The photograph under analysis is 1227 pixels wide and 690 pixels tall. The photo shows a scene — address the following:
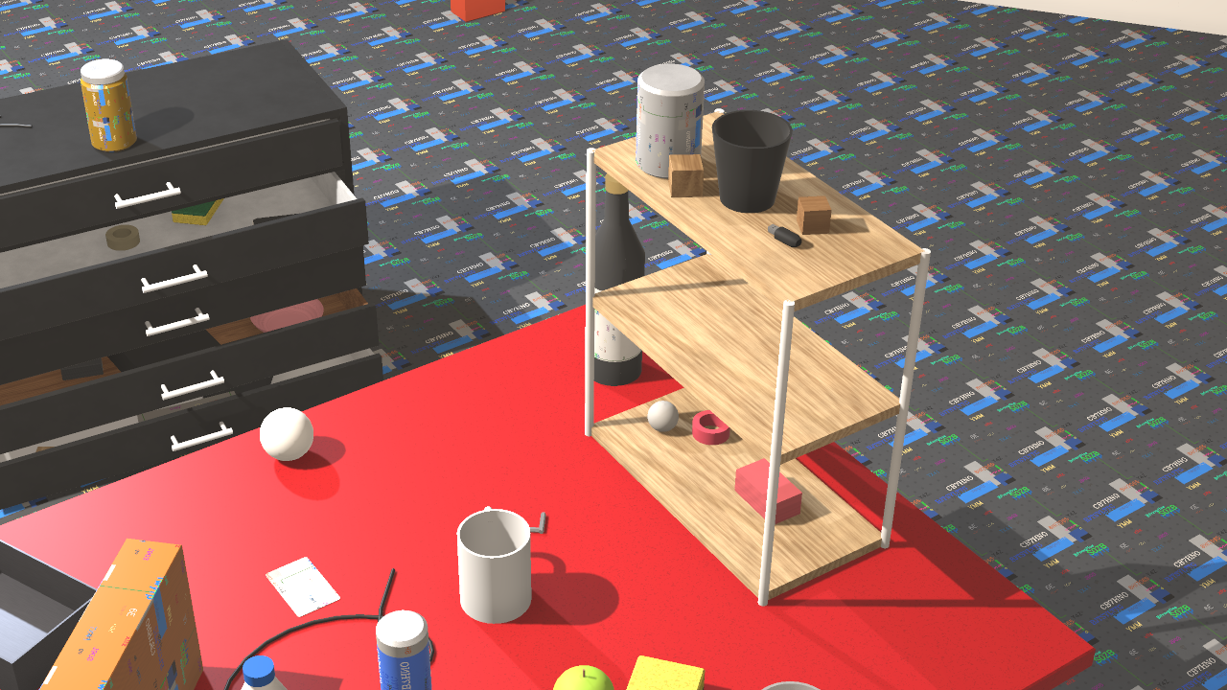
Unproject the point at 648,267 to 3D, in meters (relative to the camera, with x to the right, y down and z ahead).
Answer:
(0.074, -0.163, 3.699)

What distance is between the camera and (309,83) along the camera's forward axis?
3.166 m

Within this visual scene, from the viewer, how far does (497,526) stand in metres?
2.003

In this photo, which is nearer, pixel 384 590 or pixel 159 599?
pixel 159 599

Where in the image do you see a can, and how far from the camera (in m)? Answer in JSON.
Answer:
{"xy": [668, 116], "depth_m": 1.923}

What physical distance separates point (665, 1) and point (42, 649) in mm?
3256

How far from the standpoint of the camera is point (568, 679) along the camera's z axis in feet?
6.022

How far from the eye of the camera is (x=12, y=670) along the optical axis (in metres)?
1.850

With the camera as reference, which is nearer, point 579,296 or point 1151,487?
point 1151,487

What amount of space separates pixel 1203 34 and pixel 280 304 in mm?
2752

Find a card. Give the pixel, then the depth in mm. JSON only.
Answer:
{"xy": [302, 586], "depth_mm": 2026}

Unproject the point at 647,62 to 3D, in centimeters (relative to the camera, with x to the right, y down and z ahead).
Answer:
(8.7, -72.1, 448.0)

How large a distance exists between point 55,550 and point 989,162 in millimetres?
2620

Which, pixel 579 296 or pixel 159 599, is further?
pixel 579 296

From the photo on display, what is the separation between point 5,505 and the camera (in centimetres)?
302.0

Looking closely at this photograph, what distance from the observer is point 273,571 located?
2.046 meters

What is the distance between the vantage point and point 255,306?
311.9 cm

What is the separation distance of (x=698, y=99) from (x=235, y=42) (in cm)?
287.0

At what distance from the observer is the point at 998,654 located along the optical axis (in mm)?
1956
